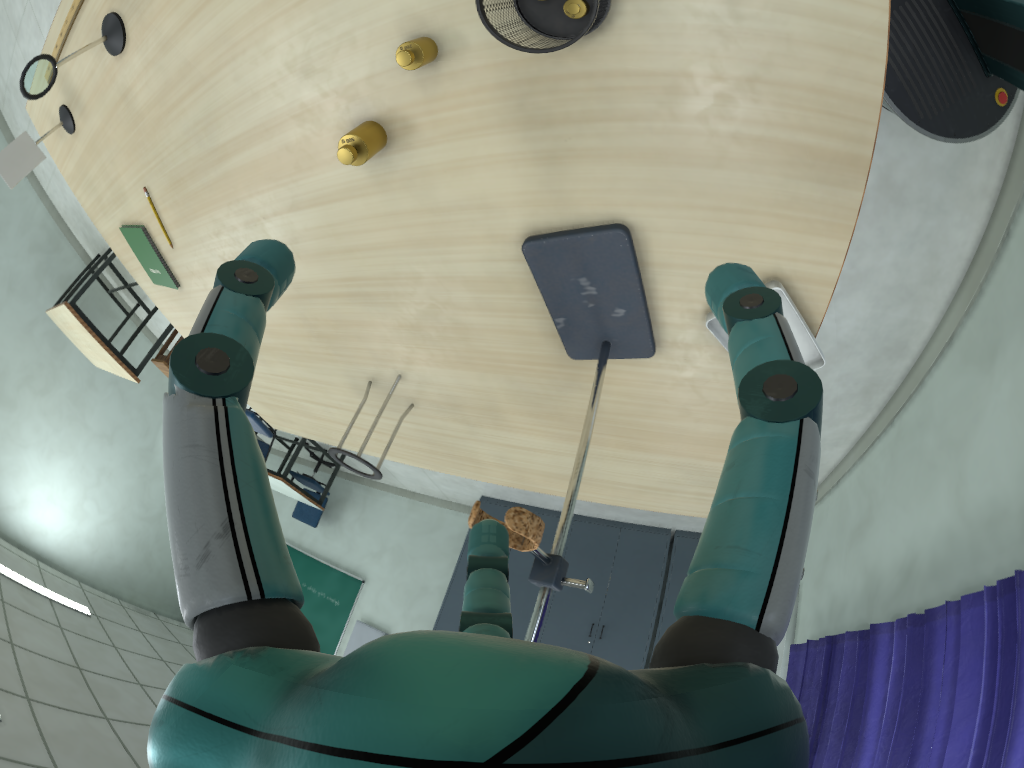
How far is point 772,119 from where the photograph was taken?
0.27 metres

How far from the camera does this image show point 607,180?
379 mm

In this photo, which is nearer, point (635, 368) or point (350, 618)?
point (635, 368)

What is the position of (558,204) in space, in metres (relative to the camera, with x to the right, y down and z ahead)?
(0.051, -0.195, 0.420)

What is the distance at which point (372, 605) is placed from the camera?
13.256 ft

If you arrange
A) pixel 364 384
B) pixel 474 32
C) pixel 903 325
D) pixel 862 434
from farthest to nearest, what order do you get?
pixel 862 434 → pixel 903 325 → pixel 364 384 → pixel 474 32

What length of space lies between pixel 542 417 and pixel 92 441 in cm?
546.5

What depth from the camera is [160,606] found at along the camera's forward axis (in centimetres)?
370.5

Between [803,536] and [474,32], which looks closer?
[803,536]

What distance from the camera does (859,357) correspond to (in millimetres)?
1348

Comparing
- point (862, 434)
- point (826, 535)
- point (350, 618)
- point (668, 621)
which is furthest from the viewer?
point (350, 618)

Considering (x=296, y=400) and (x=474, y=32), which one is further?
(x=296, y=400)

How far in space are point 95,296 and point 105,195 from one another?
4445 mm

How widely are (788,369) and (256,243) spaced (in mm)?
143

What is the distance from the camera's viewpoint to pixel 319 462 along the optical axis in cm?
479.8

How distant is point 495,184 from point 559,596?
11.823 ft

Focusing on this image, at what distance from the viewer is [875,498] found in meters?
1.46

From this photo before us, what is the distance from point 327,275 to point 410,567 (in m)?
4.35

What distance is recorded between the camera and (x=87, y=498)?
2906 millimetres

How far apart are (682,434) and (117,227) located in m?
1.44

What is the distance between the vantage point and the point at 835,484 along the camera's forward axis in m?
1.97

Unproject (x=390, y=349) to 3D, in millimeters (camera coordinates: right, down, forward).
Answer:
(-229, -65, 758)

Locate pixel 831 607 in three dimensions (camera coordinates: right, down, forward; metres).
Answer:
(1.807, 1.264, 1.609)
